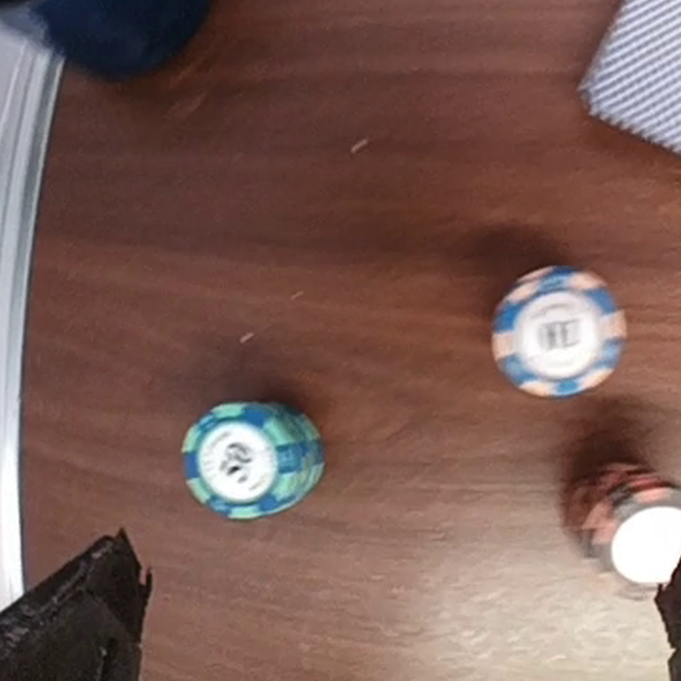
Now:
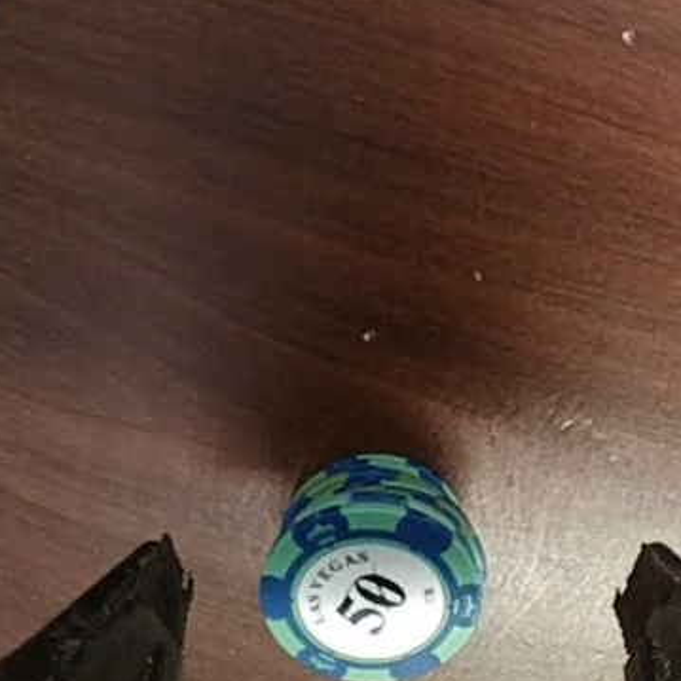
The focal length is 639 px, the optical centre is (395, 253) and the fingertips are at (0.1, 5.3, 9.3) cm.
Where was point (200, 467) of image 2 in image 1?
[174, 428]
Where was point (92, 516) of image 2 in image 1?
[119, 471]
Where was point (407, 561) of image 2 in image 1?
[251, 433]
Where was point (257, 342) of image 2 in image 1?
[193, 351]
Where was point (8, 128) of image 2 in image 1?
[59, 261]
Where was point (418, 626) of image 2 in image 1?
[262, 476]
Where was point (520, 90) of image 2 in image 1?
[305, 190]
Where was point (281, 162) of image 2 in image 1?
[192, 253]
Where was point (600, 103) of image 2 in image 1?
[347, 187]
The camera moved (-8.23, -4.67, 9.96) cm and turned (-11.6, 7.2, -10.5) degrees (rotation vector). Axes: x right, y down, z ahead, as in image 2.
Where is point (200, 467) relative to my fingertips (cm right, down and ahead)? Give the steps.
Match in image 1: (174, 428)
Lens distortion: noticeable, but triangulation still works here
Corrected for the turn = (174, 428) rotated by (11.6, -7.2, 10.5) degrees = (70, 250)
Parallax in y = 250 - 467 = -217 px
Pixels from centre = 250 - 253 = -3 px
Depth = (focal length · move down - pixels from centre · move ahead) / parallax = (639 · (-4.67) - (-3) · 9.96) / (-217) = (-2984.13 - (-29.88)) / (-217) = -2954.25 / (-217) = 13.6 cm
Right of the camera ≈ -4.5 cm
Down from the camera ≈ 4.9 cm
From the fingertips = (right, down, depth) - fingertips = (-4.5, 4.9, 13.6) - (0.1, 5.3, 9.3) = (-4.6, -0.4, 4.3) cm
Between the fingers? no
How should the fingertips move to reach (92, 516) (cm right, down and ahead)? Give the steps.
Match in image 1: (119, 471)
Lens distortion: noticeable, but triangulation still works here
Corrected for the turn = (119, 471) rotated by (11.6, -7.2, 10.5) degrees = (6, 283)
Parallax in y = 283 - 516 = -233 px
Pixels from centre = 283 - 253 = 30 px
Depth = (focal length · move down - pixels from centre · move ahead) / parallax = (639 · (-4.67) - 30 · 9.96) / (-233) = (-2984.13 - 298.8) / (-233) = -3282.93 / (-233) = 14.1 cm
Right of the camera ≈ -7.7 cm
Down from the camera ≈ 6.7 cm
From the fingertips = (right, down, depth) - fingertips = (-7.7, 6.7, 14.1) - (0.1, 5.3, 9.3) = (-7.8, 1.4, 4.8) cm
Between the fingers? no
